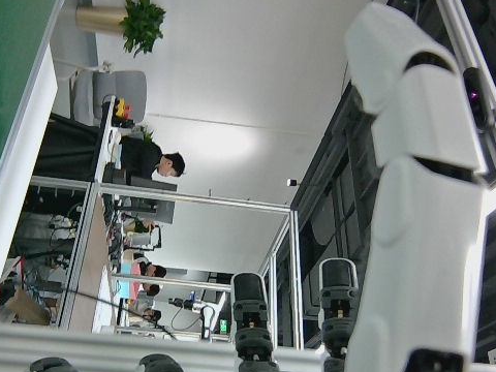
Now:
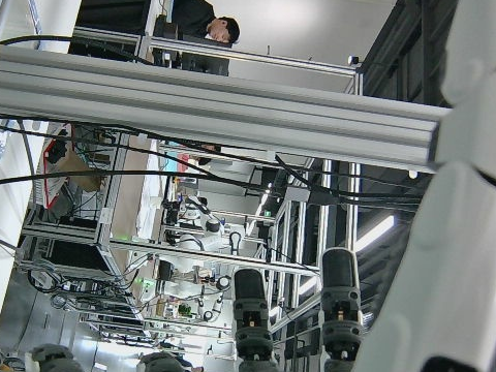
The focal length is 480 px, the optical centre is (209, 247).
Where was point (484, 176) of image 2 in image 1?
moved
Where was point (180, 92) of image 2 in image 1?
[106, 354]
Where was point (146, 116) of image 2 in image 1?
out of view
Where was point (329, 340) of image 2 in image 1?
on the gripper
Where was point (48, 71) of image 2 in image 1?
out of view
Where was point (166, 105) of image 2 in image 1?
[94, 368]
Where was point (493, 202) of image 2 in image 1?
moved
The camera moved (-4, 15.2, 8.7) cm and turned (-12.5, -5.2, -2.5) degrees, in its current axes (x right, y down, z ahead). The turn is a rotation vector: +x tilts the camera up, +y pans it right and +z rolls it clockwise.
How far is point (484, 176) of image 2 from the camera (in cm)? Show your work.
In image 1: it moved, so can't triangulate
Depth by eye: about 9.4 cm
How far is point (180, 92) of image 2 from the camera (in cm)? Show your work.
In image 1: (106, 354)
Lens distortion: small
Without the rotation = (106, 354) rotated by (12.5, 5.2, 2.5) degrees = (151, 243)
Parallax in y = 243 - 92 = 151 px
Pixels from centre = 243 - 247 = -4 px
Depth = (focal length * move down - pixels from centre * move ahead) / parallax = (480 * 15.2 - (-4) * 8.7) / 151 = (7296 - (-34.8)) / 151 = 7330.8 / 151 = 48.5 cm
